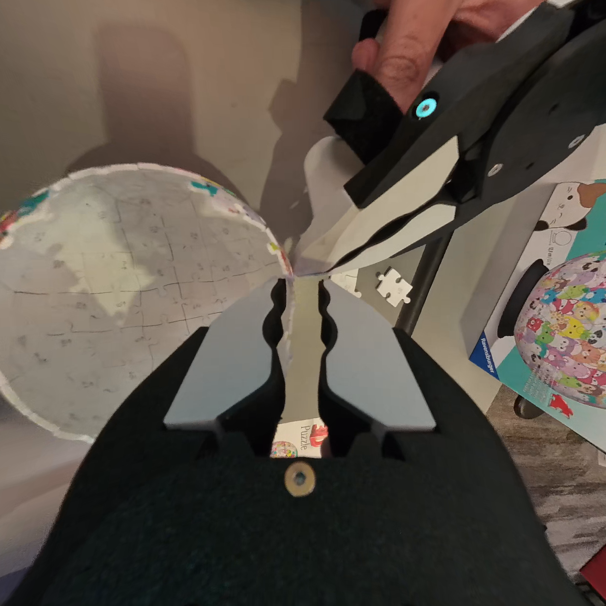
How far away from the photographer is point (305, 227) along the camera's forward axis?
20.2 cm

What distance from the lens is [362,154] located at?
0.343 feet

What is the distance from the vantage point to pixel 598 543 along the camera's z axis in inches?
94.50

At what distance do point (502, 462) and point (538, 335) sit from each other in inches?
9.56

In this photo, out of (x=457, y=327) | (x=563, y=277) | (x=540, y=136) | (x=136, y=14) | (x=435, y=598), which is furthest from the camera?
(x=457, y=327)

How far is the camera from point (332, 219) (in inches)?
4.47

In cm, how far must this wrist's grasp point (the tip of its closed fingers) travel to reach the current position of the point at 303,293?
7.7

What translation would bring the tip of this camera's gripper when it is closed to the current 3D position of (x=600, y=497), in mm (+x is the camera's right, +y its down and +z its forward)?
(2414, 1586, 1920)

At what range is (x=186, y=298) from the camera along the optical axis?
184 mm

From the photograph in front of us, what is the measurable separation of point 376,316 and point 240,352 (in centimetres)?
5.3

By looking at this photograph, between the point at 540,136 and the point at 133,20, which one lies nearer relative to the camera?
the point at 540,136

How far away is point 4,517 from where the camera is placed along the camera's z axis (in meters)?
0.228

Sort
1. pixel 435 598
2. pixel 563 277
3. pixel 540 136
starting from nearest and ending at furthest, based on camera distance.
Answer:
pixel 435 598 < pixel 540 136 < pixel 563 277

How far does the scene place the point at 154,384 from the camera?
0.234 feet

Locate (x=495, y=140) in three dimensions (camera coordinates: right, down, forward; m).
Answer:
(0.071, -0.060, 0.094)

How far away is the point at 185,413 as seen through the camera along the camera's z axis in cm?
6.4

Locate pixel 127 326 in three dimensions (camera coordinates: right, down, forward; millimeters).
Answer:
(-106, 14, 154)

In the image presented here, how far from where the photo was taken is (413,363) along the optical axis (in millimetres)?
79

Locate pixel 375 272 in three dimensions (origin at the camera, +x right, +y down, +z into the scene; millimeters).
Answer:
(65, -27, 228)

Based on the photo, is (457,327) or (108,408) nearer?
(108,408)

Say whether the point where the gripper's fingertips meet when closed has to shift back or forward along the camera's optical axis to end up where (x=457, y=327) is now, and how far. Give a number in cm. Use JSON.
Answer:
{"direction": "forward", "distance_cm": 12.8}

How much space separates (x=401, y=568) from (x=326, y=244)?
10.7cm

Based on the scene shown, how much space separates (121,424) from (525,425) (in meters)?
2.089

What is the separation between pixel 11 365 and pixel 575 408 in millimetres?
335

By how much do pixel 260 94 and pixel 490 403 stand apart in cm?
40.8

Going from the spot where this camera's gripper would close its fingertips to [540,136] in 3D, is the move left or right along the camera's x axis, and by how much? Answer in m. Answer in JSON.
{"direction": "right", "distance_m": 0.094}
